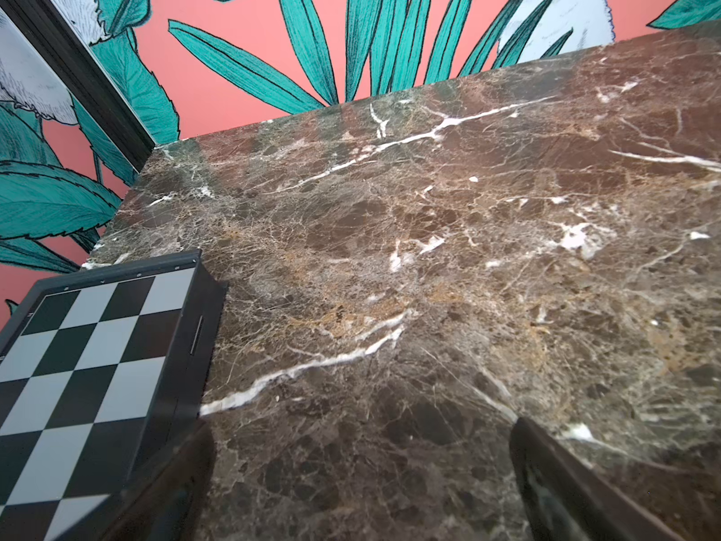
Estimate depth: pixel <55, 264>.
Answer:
about 30.6 centimeters
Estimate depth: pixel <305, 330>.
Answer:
about 19.5 centimeters
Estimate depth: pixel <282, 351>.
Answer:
about 18.9 centimeters
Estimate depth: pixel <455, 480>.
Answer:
about 13.7 centimeters
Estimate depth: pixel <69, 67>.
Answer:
about 33.9 centimeters
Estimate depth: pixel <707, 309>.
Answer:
about 15.9 centimeters
